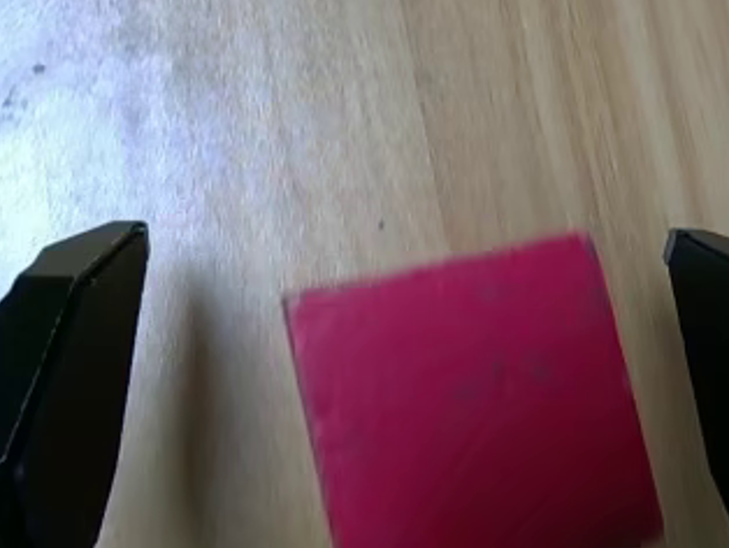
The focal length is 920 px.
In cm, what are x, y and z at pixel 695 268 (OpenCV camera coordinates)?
(4.4, -0.1, 12.4)

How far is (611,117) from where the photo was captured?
15.4 cm

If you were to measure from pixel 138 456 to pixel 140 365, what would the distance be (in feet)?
0.045

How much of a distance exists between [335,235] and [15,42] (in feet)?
0.203

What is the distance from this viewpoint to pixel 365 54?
152mm

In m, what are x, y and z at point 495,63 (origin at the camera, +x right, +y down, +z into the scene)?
(0.022, -0.035, 0.154)

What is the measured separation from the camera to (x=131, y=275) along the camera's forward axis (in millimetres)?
120

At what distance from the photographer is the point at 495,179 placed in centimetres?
15.2

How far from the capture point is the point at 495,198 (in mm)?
151

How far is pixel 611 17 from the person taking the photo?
156 mm

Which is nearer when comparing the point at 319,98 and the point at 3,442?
the point at 3,442

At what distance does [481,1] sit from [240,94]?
0.044 m

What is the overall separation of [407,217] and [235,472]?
4.8 cm

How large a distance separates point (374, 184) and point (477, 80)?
25 millimetres

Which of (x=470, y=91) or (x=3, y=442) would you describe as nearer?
(x=3, y=442)

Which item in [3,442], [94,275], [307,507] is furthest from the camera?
[307,507]

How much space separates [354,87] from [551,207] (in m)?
0.038

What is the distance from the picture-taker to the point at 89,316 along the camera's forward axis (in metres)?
0.102

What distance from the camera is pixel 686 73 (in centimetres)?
15.6

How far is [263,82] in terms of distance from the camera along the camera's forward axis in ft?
0.493

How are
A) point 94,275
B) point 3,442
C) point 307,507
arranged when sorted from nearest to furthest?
point 3,442 → point 94,275 → point 307,507

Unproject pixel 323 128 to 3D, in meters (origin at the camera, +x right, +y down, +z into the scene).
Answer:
(-0.007, -0.024, 0.150)
